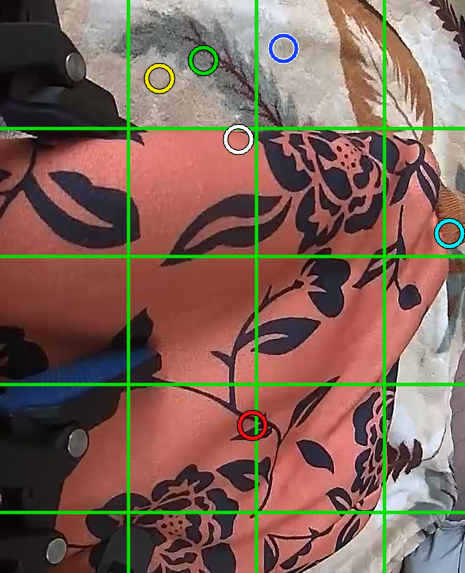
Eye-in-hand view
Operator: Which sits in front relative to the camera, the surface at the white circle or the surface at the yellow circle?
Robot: That would be the surface at the white circle.
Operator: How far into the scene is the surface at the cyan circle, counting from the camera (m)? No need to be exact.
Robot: Its depth is about 0.17 m.
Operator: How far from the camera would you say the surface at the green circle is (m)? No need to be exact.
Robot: Approximately 0.16 m.
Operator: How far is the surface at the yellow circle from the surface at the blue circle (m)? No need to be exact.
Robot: They're about 0.08 m apart.
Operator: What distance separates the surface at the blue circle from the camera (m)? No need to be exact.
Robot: 0.18 m from the camera.
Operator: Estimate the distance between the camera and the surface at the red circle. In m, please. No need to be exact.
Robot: 0.14 m or so.
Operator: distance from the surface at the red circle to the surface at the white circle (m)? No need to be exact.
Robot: Approximately 0.10 m.
